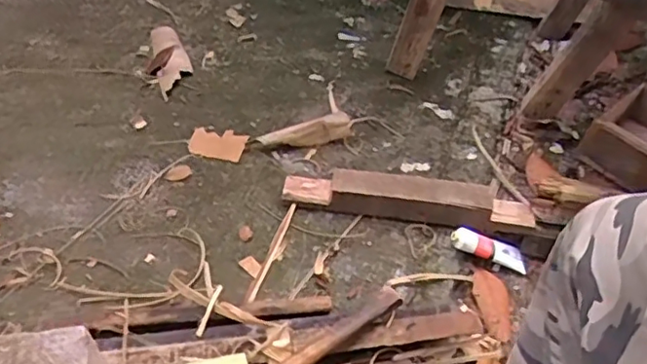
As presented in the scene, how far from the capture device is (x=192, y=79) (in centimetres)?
114.3

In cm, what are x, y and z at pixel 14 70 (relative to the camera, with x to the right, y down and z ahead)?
(-58.4, -21.1, 111.8)

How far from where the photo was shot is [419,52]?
1.156 m

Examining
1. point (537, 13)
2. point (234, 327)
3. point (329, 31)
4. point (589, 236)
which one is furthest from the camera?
point (537, 13)

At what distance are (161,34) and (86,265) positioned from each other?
22.65 inches

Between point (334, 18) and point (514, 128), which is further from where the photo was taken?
point (334, 18)

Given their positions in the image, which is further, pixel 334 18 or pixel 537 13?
pixel 537 13

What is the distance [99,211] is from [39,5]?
0.617m

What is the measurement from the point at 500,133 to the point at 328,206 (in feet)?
1.382

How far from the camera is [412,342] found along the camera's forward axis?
75.8cm

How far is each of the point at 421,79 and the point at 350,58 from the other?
15.4 centimetres

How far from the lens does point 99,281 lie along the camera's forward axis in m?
0.829

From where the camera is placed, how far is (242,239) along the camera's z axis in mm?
908

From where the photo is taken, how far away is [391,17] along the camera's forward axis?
1.369 metres

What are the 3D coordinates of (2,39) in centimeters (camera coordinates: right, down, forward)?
(-63.3, -28.2, 116.8)

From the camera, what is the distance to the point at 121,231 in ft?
2.911

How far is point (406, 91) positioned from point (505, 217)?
0.365 m

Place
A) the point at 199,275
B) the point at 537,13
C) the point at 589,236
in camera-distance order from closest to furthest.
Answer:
the point at 589,236 → the point at 199,275 → the point at 537,13

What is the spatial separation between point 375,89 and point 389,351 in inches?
23.29

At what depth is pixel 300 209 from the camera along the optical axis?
95.0cm

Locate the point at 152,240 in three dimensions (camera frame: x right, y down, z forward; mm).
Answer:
(-254, 87, 878)

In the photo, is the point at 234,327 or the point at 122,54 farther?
the point at 122,54

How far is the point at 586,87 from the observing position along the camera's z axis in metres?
1.335
